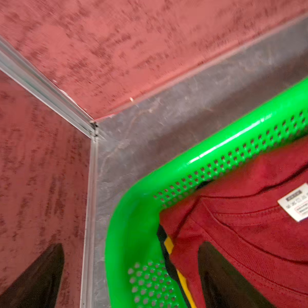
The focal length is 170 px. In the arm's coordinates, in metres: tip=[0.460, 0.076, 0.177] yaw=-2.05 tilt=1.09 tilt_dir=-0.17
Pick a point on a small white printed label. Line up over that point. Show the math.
Small white printed label: at (303, 201)
Where the gripper would land: (180, 255)
Offset right in the image ≈ 0.107 m
Offset up in the image ≈ 0.035 m
Image right, in the arm's axes = (cos(yaw), sin(yaw)) = (cos(-2.05), sin(-2.05)) = (-0.461, -0.887)
Image up, in the arm's axes = (-sin(yaw), cos(yaw)) = (0.887, -0.461)
Move = offset right * image right + offset up * image up = 0.107 * (-0.461, -0.887) + 0.035 * (0.887, -0.461) = (-0.018, -0.111) m
New position = tip + move = (0.460, 0.076) + (-0.018, -0.111) = (0.442, -0.035) m
Distance to move = sqrt((-0.018)^2 + (-0.111)^2) = 0.112 m
Lined up before the move (within 0.02 m)? 0.112 >= 0.02, so no
